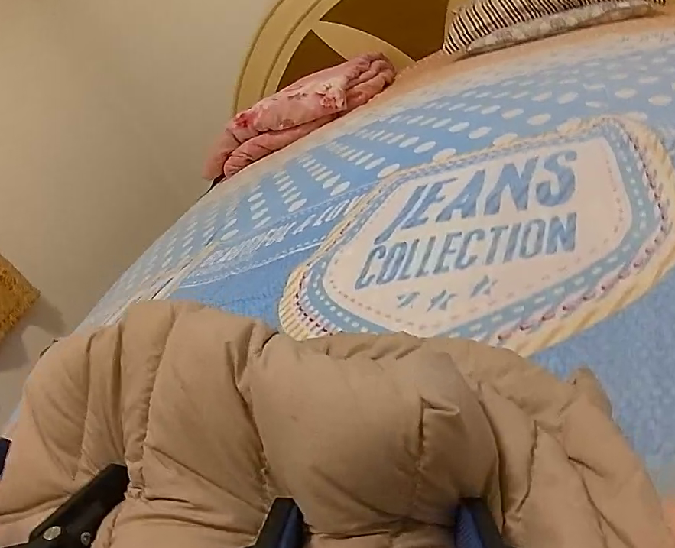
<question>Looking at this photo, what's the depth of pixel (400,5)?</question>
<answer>145.6 cm.</answer>
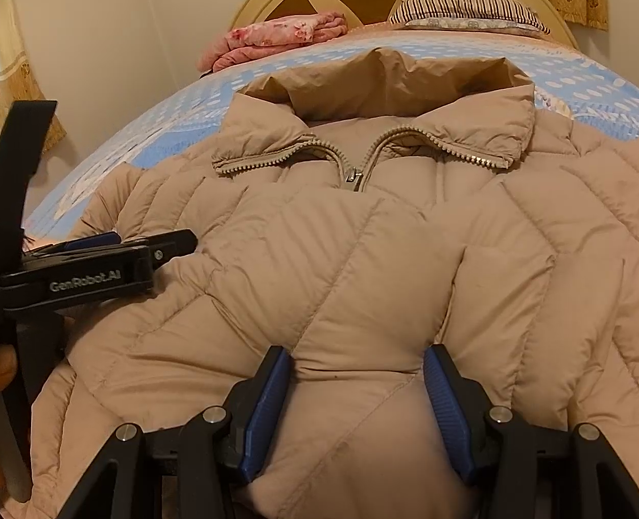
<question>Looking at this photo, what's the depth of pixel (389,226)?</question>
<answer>12.4 cm.</answer>
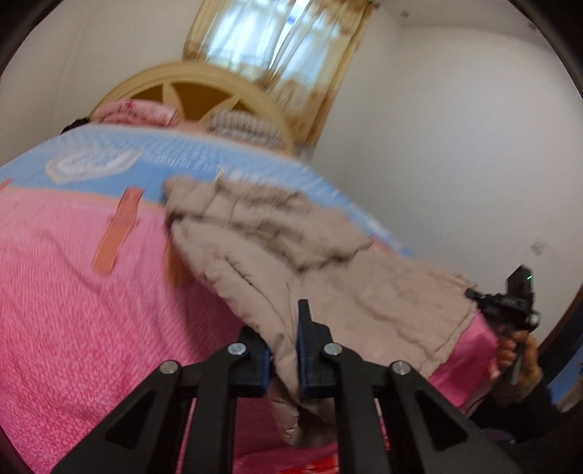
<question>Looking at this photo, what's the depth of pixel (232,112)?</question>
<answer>144.4 cm.</answer>
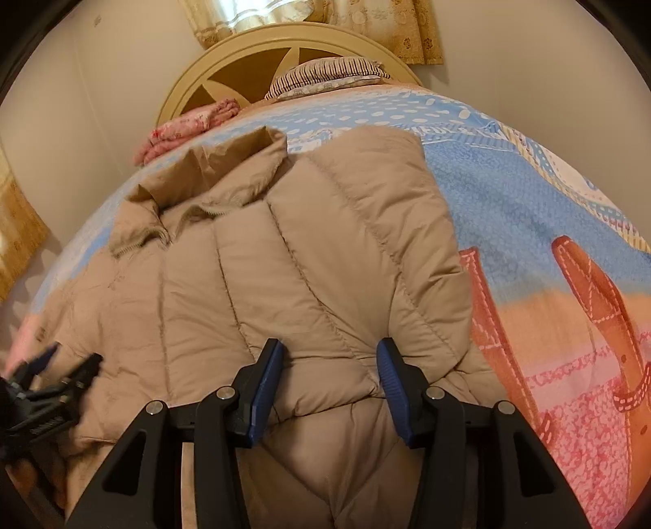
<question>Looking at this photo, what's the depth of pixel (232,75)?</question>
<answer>109.9 cm.</answer>
